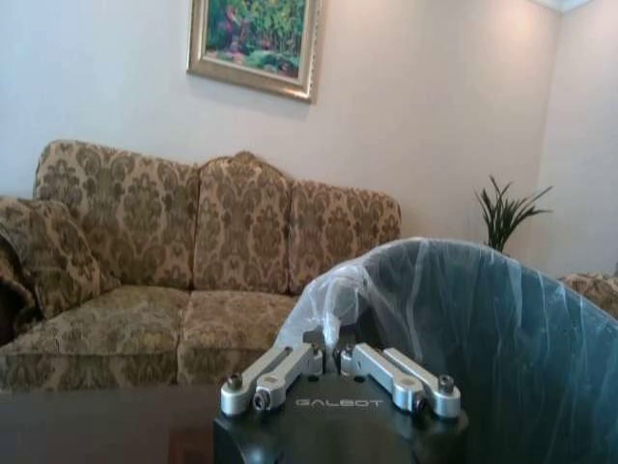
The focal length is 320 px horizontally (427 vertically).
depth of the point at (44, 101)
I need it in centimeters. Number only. 172.9
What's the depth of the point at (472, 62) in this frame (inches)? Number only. 100.0
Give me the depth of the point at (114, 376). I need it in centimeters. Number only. 106.9
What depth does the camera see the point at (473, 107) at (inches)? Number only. 101.6
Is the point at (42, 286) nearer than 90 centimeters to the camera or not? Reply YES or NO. NO
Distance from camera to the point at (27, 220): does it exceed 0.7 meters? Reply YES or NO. YES
